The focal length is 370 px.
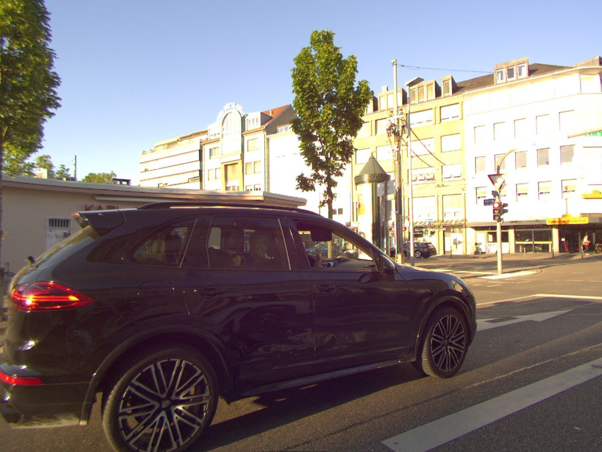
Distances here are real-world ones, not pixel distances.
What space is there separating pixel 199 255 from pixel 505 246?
1598 inches

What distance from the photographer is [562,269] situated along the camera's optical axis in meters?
17.0

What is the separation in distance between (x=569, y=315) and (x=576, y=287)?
4.71 m

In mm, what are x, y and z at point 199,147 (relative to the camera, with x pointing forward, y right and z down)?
(62132, -17162, -12762)

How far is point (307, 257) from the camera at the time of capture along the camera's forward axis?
14.3 ft

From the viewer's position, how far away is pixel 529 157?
120ft

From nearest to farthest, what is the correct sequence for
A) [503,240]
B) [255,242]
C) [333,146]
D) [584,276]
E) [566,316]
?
1. [255,242]
2. [566,316]
3. [333,146]
4. [584,276]
5. [503,240]

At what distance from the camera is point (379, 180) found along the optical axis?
14.3 meters

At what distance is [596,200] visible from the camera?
34.3 m

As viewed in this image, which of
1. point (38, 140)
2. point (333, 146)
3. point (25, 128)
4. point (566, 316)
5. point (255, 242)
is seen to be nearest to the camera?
point (255, 242)

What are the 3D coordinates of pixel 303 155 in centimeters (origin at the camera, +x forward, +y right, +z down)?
(1370, 8, -250)

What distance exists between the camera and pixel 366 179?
17160 millimetres

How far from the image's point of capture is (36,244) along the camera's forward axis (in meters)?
2.36

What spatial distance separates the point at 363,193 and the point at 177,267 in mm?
15238

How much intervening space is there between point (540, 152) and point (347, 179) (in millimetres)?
20703

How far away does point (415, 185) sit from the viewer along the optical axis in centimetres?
4246

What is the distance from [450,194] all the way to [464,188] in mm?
1486

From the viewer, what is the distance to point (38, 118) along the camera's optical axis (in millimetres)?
8857

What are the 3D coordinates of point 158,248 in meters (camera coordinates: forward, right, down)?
(2.61, -1.01, 0.15)

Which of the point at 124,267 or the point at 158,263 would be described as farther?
the point at 158,263

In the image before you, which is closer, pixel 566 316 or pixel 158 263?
pixel 158 263

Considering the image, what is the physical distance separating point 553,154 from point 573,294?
32158mm

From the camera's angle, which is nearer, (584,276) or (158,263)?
(158,263)
